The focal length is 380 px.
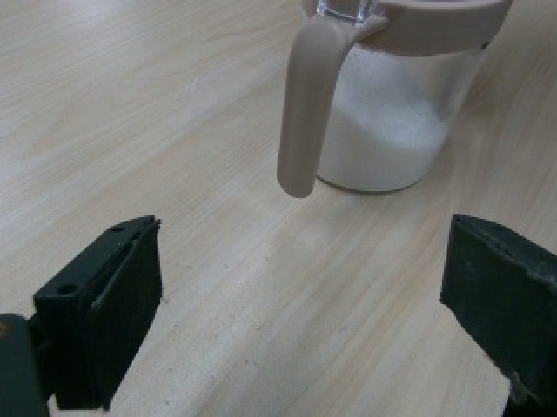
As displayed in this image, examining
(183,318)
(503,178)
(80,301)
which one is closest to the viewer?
(80,301)

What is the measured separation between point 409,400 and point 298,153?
3.81 inches

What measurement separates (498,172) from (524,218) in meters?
0.03

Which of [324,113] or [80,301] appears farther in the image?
[324,113]

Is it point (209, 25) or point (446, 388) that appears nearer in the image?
point (446, 388)

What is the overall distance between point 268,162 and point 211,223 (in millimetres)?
49

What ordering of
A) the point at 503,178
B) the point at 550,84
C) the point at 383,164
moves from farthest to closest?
the point at 550,84
the point at 503,178
the point at 383,164

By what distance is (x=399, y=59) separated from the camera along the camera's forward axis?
0.14 meters

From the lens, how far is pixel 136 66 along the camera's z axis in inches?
10.12

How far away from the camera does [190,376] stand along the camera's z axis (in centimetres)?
13.4

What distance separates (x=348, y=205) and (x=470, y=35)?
0.09m

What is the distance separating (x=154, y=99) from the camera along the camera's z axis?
235 mm

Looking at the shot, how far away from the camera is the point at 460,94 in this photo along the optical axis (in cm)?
16.5

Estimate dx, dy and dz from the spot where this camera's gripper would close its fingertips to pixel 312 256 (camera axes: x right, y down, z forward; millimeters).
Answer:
(7, 14, 55)

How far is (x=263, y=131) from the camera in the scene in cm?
22.1

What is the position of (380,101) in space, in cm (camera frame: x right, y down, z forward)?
(4.1, -4.4, 15.4)

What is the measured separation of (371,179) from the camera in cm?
18.6

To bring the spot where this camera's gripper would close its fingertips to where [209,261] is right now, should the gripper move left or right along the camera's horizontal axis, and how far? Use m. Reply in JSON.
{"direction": "left", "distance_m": 0.038}

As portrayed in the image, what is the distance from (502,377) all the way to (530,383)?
8.7 cm

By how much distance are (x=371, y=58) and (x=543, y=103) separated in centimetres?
18.4

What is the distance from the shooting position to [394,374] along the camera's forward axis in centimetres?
13.8

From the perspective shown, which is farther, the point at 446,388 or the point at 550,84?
the point at 550,84

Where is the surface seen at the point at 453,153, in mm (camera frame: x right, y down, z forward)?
(100, -31, 216)

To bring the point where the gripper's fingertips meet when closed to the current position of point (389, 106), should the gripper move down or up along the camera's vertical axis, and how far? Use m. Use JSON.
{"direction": "up", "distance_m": 0.049}

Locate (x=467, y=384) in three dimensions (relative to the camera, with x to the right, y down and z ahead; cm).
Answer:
(6.8, 6.4, 13.7)

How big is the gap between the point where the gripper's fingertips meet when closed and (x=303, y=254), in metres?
0.06

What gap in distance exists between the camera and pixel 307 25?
0.12m
